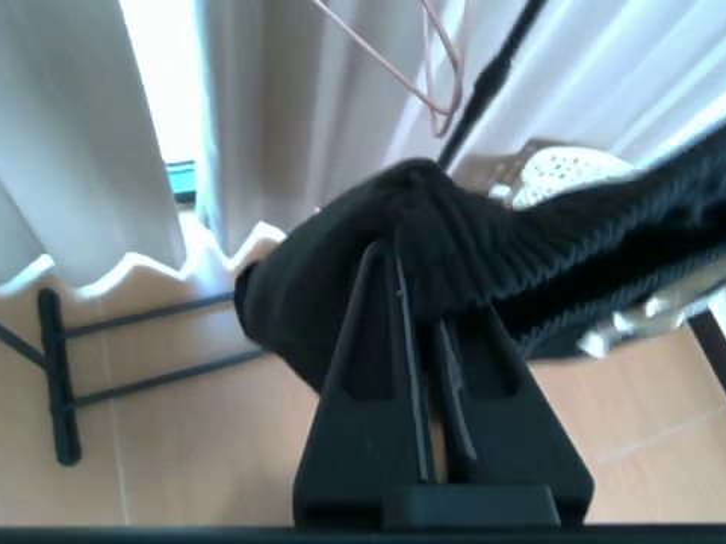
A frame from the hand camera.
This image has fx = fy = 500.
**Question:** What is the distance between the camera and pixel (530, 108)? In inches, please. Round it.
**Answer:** Looks like 44 inches.

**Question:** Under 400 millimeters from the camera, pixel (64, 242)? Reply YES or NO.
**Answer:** NO

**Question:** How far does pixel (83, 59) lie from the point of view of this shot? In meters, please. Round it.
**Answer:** Looks like 0.64 meters.

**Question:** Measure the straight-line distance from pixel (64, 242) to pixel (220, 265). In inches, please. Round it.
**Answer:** Best guess: 15 inches.

